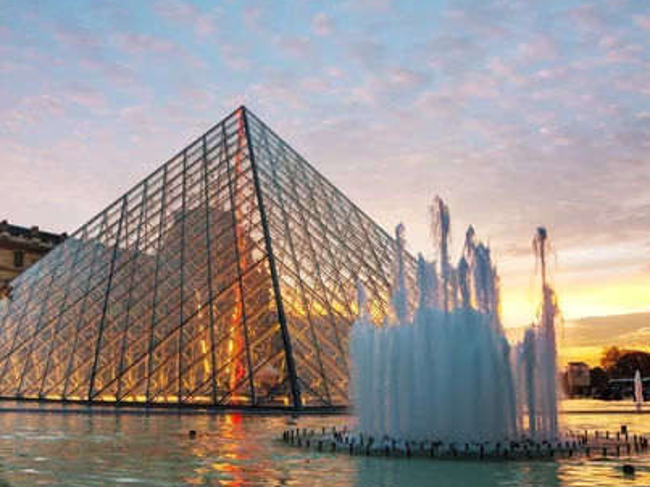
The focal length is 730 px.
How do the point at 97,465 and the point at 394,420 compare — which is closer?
the point at 97,465

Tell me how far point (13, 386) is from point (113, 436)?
551 inches

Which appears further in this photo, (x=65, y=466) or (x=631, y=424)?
(x=631, y=424)

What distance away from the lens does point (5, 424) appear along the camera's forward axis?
1593 cm

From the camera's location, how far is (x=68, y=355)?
25.4 m

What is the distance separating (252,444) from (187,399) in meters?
9.35

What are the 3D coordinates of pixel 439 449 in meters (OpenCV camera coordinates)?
(1.95, 3.52, 12.58)

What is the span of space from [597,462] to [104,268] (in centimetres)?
2228

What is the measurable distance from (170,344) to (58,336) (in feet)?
19.5

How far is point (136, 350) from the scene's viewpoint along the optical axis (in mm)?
23766

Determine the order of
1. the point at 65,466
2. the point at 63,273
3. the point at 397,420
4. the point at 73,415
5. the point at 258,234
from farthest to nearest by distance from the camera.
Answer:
the point at 63,273, the point at 258,234, the point at 73,415, the point at 397,420, the point at 65,466

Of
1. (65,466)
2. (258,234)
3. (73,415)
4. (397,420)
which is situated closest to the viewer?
(65,466)

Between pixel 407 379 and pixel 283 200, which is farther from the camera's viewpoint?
pixel 283 200

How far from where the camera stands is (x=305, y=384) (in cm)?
2102

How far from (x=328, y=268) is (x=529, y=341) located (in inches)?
485

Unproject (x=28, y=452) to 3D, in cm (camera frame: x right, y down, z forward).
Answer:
(-452, 319, 1081)

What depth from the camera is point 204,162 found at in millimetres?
32249

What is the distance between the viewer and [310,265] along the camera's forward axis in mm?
26328

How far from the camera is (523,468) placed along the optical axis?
33.6 ft

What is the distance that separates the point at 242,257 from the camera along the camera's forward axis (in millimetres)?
24865

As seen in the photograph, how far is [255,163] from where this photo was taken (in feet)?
94.3

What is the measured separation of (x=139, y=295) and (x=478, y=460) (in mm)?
17520

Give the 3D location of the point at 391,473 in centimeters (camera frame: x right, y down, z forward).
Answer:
(85, 297, 946)
